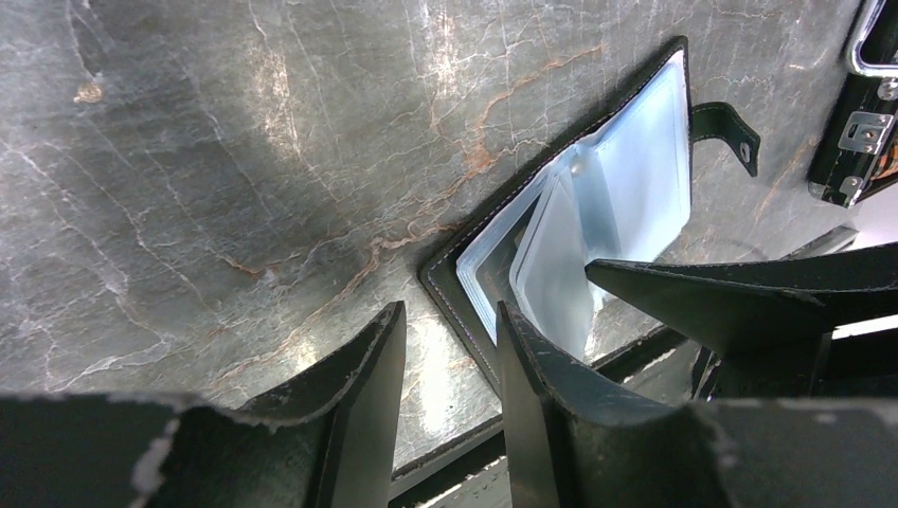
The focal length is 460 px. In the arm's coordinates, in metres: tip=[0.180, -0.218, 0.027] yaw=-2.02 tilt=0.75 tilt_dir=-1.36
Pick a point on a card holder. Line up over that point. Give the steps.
Card holder: pixel (622, 152)
Going straight down, the gripper lands at: (417, 288)
Gap right in the picture ~ 0.099 m
Gap up in the picture ~ 0.037 m
Picture right, in the arm's axes = (cos(yaw), sin(yaw)) = (cos(-2.02), sin(-2.02)) = (-0.434, -0.901)
Picture up, in the arm's axes = (-sin(yaw), cos(yaw)) = (0.901, -0.434)
Move = gap right * picture right + gap up * picture up = 0.099 * (-0.434, -0.901) + 0.037 * (0.901, -0.434) = (-0.010, -0.105) m
Target = tip + move = (0.180, -0.218) + (-0.010, -0.105) = (0.170, -0.323) m
Length of the move = sqrt((-0.010)**2 + (-0.105)**2) = 0.105 m
Already lined up (within 0.02 m)? 0.105 >= 0.02, so no
